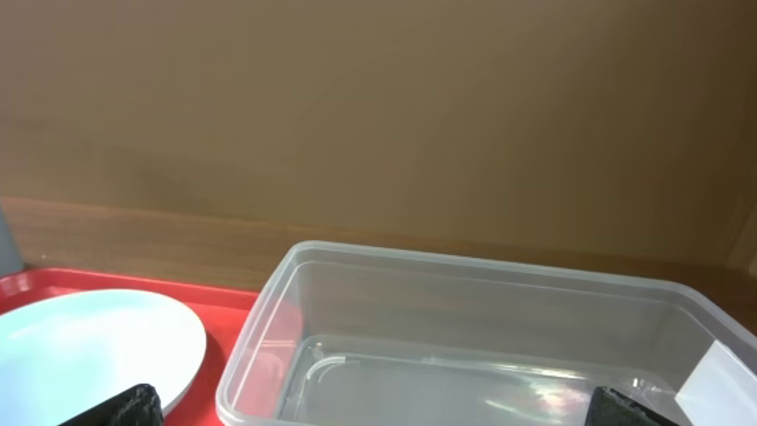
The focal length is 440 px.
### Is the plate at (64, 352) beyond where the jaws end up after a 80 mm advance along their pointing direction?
yes

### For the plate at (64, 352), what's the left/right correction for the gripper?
left 247 mm

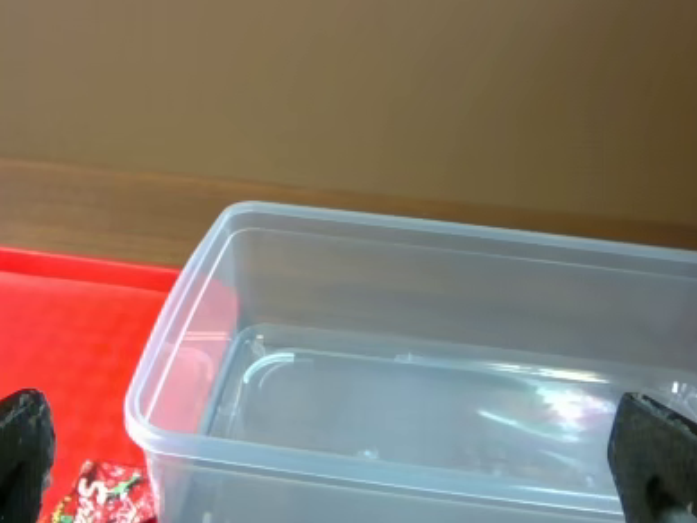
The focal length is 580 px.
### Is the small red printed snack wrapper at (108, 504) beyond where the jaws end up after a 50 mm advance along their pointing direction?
yes

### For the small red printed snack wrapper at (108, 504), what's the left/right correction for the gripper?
left 102 mm

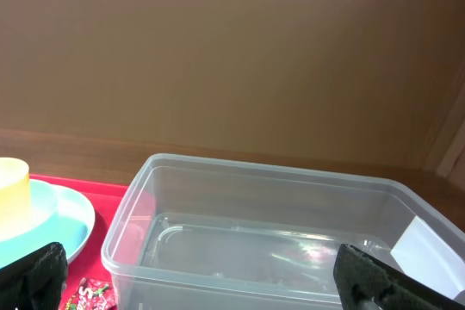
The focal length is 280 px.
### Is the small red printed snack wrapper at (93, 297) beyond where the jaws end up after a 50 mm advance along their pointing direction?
yes

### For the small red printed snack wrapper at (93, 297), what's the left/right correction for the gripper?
left 102 mm

